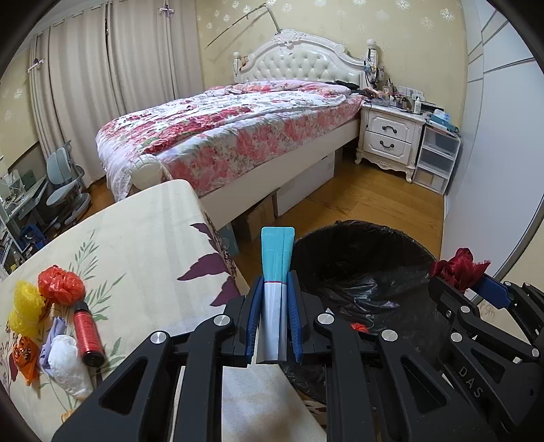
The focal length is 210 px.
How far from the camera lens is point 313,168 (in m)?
1.294

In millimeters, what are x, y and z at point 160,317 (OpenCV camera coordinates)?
(-101, 79, 155)

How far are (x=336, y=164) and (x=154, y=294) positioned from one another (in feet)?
5.618

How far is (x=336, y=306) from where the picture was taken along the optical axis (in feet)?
1.092

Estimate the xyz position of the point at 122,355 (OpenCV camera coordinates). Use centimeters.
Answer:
(-13.2, 11.0, 12.1)

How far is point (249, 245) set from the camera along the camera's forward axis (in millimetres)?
1105

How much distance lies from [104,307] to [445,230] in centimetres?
153.9

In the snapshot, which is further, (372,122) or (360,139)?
(360,139)

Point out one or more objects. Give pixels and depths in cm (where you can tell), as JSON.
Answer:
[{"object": "black-lined trash bin", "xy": [360, 262], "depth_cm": 35.2}, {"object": "table", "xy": [146, 245], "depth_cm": 22.3}, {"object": "white nightstand", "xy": [391, 139], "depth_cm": 139.0}, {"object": "red cylinder", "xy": [87, 333]}, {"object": "bed", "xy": [221, 136], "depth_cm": 65.5}]

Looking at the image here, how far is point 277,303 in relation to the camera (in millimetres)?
106

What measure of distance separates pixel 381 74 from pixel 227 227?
1.941 m

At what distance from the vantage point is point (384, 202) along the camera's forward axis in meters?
1.313

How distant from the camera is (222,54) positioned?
7.532 ft

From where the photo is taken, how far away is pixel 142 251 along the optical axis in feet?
0.704

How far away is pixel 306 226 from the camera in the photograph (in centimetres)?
118.6

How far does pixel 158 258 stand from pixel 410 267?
368 millimetres

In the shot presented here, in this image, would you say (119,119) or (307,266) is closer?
(307,266)

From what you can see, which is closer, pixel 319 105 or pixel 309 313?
pixel 309 313
